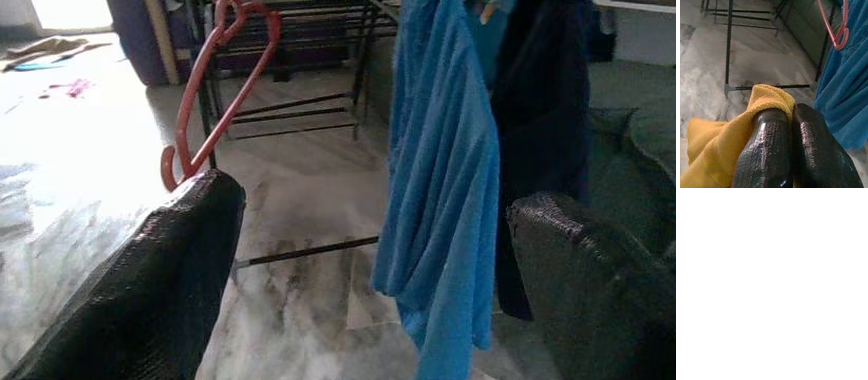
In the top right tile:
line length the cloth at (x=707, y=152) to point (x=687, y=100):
0.91 meters
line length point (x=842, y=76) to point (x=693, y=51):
0.83 meters
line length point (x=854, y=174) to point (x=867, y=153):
1.13 meters
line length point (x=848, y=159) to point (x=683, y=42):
1.31 meters
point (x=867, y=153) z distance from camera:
1.07 meters
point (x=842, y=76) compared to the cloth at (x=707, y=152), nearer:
The cloth at (x=707, y=152)
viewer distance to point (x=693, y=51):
1.19 meters
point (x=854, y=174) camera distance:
0.06 meters
